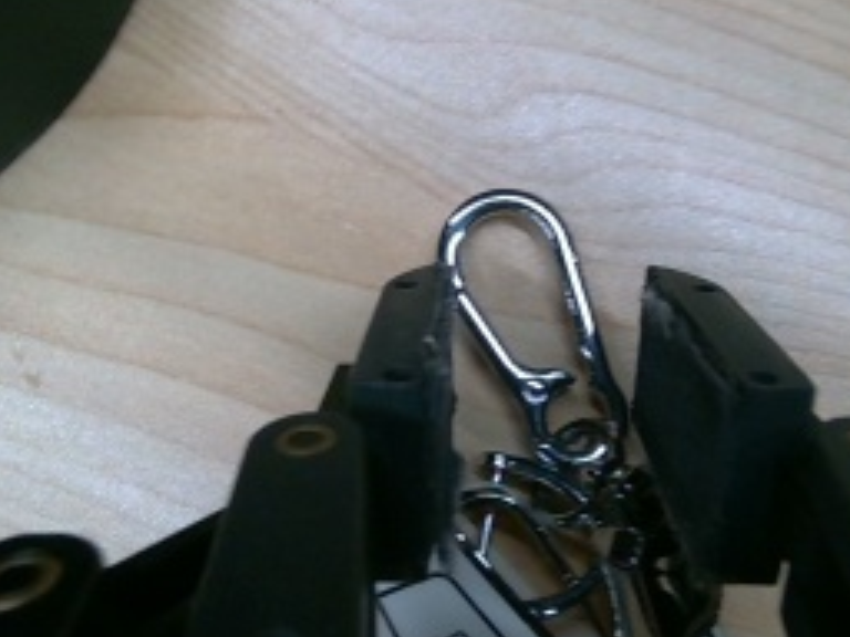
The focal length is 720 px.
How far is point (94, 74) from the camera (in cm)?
12.0
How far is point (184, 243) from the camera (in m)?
0.12
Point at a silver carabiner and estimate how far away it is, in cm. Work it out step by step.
Location: (582, 442)
Edges: (488, 355), (593, 313)
Span in pixels = sqrt((593 - 488)**2 + (355 - 313)**2) = 113 px
True span ~ 1.8 cm
Distance from the camera = focal length * true span / span in pixels = 720 * 1.8 / 113 = 11.5 cm
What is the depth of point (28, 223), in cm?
11.8
